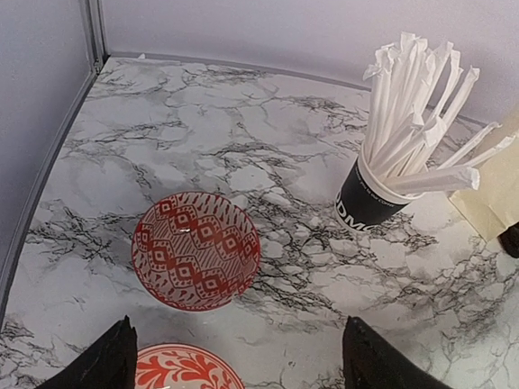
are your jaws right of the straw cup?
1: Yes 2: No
2: No
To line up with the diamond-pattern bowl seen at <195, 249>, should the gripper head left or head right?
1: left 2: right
1: left
